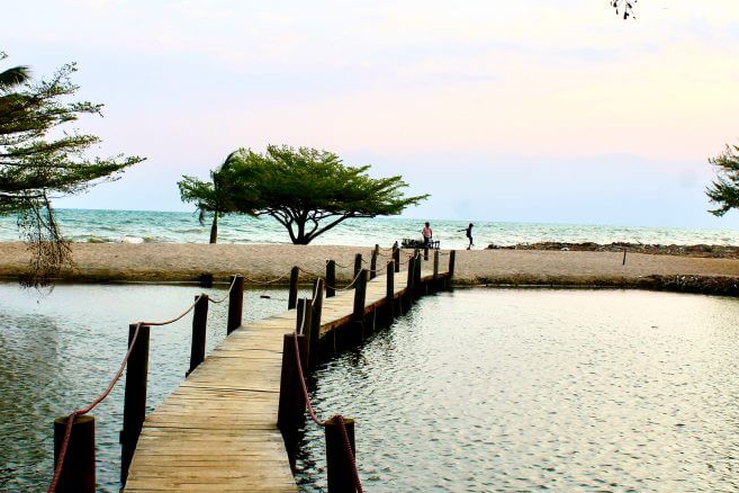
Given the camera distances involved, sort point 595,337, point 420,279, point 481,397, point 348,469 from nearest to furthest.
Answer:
1. point 348,469
2. point 481,397
3. point 595,337
4. point 420,279

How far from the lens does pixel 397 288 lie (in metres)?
23.2

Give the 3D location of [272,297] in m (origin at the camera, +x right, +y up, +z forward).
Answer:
(-3.07, -1.61, 25.06)

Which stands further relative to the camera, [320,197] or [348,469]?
[320,197]

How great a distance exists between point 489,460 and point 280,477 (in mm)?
3359

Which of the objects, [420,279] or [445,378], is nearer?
[445,378]

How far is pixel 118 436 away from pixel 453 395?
5.19 meters

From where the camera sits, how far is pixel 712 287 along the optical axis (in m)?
31.3

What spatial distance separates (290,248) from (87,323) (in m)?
19.8

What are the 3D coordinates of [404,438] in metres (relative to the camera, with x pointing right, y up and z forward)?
(0.41, -2.30, 9.74)

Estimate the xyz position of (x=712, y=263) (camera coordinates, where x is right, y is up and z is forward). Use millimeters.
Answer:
(15805, -771, 38304)

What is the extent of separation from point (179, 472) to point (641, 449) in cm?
585

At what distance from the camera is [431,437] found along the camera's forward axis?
9.87m

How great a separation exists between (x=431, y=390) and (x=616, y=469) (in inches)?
158

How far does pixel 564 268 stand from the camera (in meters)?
34.5

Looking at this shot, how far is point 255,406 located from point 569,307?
1773 cm

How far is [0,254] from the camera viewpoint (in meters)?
30.3

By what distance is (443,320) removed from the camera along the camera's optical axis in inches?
842

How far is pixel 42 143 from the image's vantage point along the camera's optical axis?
959 inches

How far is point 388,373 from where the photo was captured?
13.9 m

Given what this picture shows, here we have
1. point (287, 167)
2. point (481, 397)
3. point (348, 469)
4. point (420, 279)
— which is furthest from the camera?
point (287, 167)

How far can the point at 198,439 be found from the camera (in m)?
7.42

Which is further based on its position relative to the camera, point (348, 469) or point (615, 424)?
point (615, 424)
